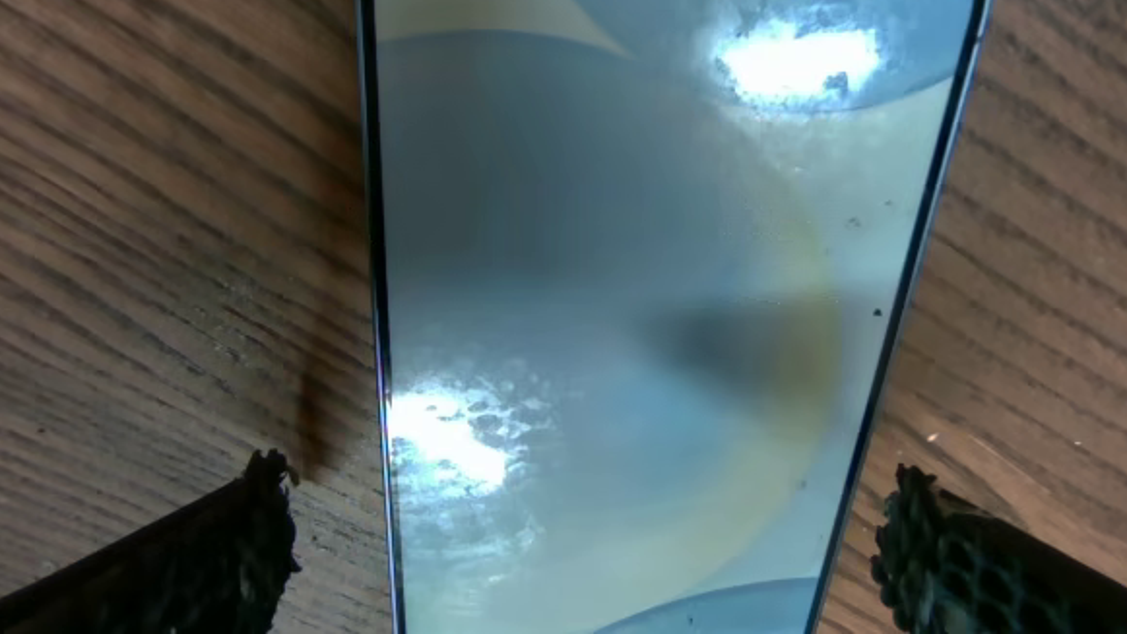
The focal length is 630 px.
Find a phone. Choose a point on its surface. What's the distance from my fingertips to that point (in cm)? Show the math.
Where the fingertips would meet: at (589, 508), depth ≈ 9.5 cm
Phone: at (664, 107), depth ≈ 8.4 cm
Ahead = object depth − fingertip depth = 8.4 − 9.5 = -1.1 cm
Right of the fingertips ≈ 1.0 cm
Down from the fingertips ≈ -5.8 cm
Straight-line distance = √(ahead² + right² + down²) = √((-1.1)² + 1.0² + (-5.8)²) = 6.0 cm
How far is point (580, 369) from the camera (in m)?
0.097
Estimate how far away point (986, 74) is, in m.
0.090
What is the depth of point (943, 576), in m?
0.081
